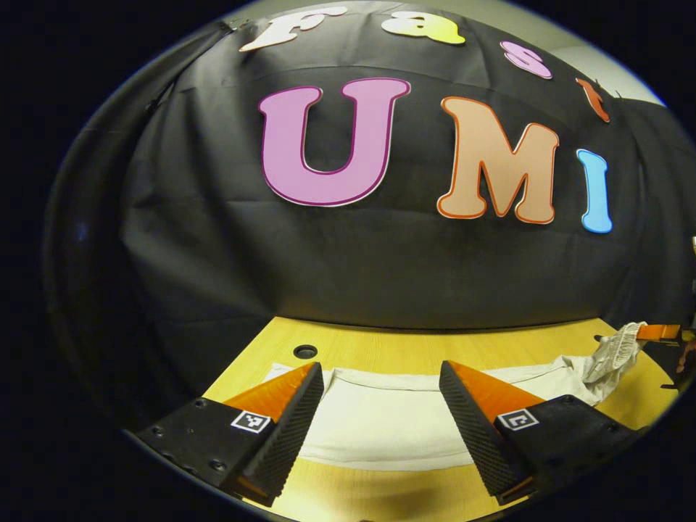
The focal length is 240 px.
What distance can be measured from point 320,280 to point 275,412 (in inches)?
12.60

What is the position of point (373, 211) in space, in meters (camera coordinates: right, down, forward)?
(0.036, -0.081, 0.323)

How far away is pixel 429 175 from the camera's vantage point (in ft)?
0.93

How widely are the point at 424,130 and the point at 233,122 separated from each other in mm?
305

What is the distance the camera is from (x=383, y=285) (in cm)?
37.7

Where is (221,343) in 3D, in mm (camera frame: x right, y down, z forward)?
(-297, 208, 446)

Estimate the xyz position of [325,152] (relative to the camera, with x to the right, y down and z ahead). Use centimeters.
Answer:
(-3.6, -17.4, 29.7)

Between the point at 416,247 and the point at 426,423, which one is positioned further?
the point at 416,247

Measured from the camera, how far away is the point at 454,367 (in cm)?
11.7

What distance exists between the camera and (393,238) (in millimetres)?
338

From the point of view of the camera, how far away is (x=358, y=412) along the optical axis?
0.723 feet

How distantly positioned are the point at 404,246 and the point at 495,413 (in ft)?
0.97

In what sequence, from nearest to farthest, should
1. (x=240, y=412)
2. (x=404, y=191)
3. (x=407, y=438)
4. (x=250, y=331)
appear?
(x=240, y=412) → (x=407, y=438) → (x=404, y=191) → (x=250, y=331)

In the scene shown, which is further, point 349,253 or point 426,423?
point 349,253

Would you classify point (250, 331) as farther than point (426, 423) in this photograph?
Yes

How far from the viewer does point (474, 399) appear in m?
0.08

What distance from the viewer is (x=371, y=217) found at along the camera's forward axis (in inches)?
12.94

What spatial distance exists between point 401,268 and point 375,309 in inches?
4.05

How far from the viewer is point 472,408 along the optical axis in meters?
0.07

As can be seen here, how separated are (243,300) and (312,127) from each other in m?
0.39

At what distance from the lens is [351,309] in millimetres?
411

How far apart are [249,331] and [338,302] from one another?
0.23m

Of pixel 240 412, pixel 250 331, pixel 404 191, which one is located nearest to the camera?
pixel 240 412
